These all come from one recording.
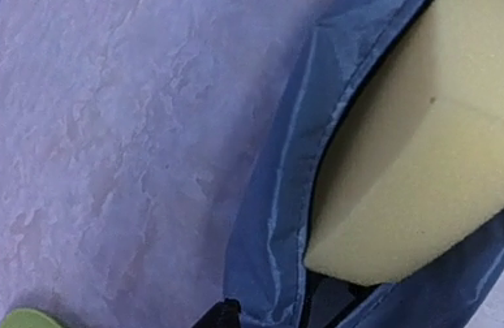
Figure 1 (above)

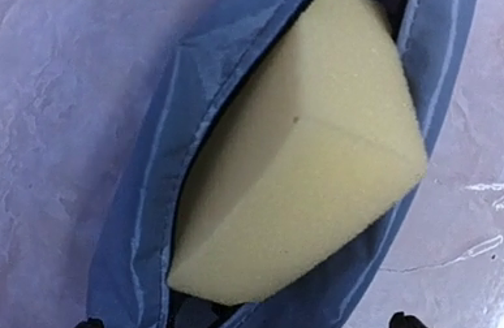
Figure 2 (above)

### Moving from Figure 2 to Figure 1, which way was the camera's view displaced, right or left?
left

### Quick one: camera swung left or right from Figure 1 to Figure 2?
right

